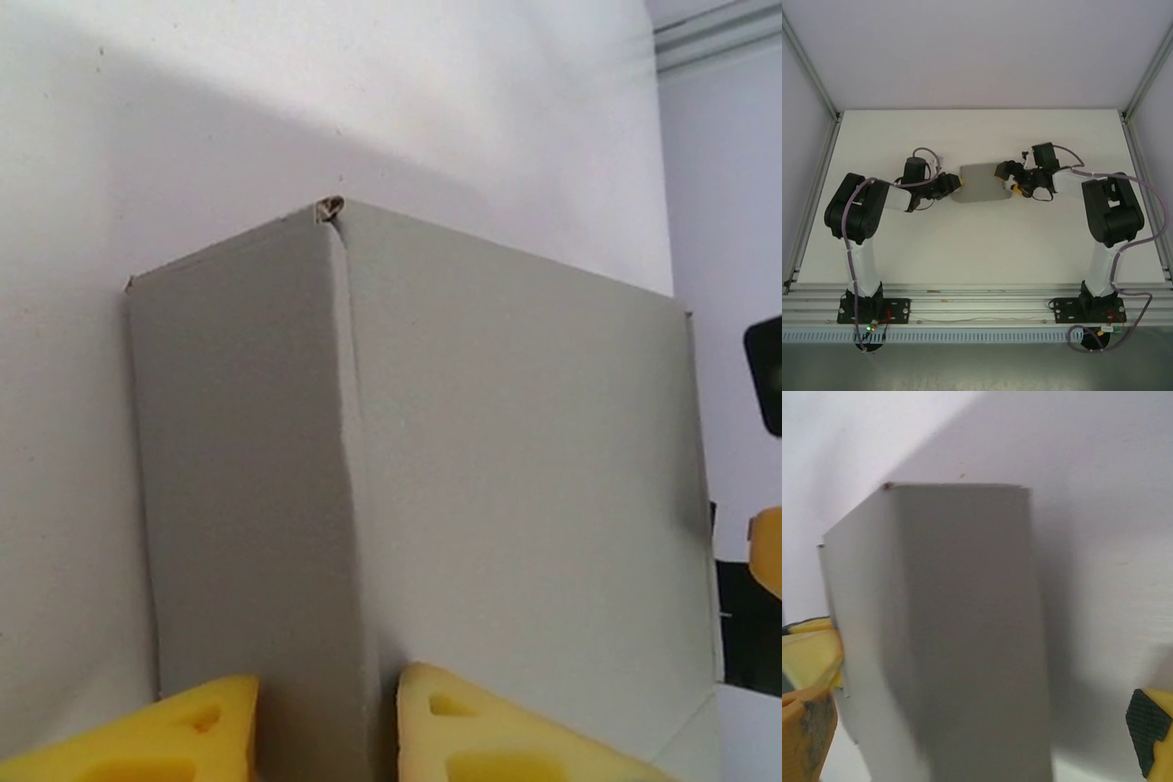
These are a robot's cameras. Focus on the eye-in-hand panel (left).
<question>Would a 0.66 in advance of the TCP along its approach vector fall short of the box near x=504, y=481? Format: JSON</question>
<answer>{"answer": true}</answer>
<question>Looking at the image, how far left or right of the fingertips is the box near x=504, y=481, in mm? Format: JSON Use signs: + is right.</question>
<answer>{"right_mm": 30}</answer>
